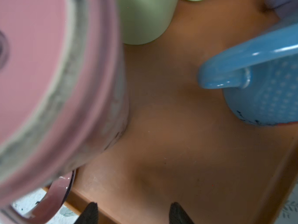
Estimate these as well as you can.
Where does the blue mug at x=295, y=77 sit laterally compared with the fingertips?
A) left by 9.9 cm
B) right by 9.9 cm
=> B
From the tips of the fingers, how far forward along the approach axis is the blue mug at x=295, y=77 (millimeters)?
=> 29 mm.
